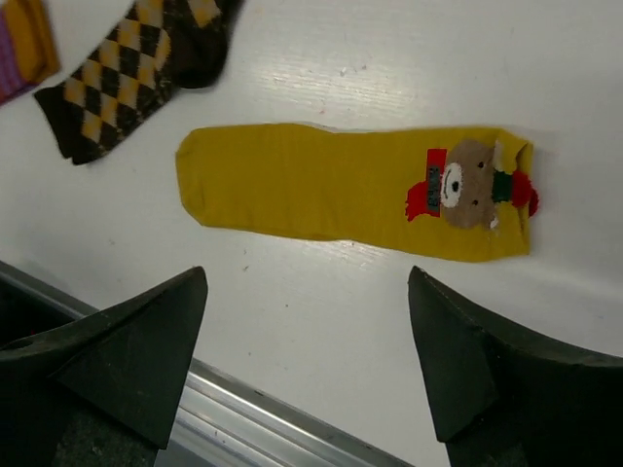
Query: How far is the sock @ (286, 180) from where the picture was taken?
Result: about 29.7 centimeters
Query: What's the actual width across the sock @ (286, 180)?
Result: about 7.6 centimeters
